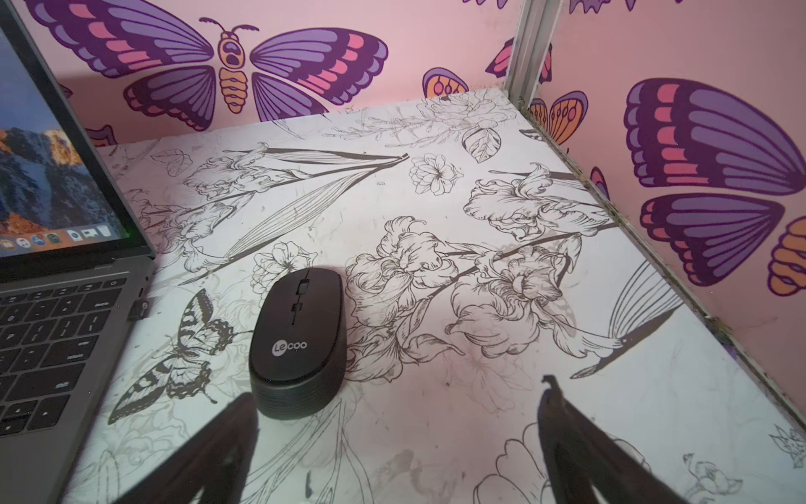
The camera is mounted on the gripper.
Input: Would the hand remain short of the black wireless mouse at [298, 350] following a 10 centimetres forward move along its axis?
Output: no
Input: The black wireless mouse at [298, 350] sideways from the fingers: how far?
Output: 5.9 centimetres to the left
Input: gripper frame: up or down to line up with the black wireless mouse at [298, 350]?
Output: down
